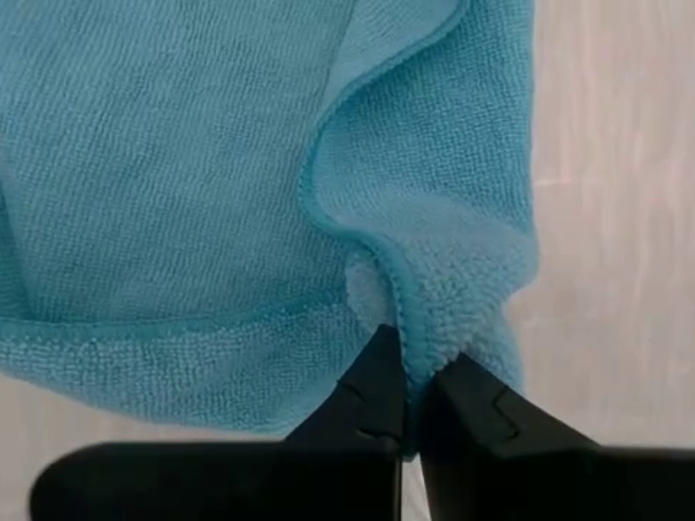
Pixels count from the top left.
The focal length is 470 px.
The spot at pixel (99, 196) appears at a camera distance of six inches.
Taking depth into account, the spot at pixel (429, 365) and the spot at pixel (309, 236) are three inches apart.
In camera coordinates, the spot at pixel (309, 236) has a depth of six inches.
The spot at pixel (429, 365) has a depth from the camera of three inches.
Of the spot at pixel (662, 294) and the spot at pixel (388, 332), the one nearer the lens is the spot at pixel (388, 332).
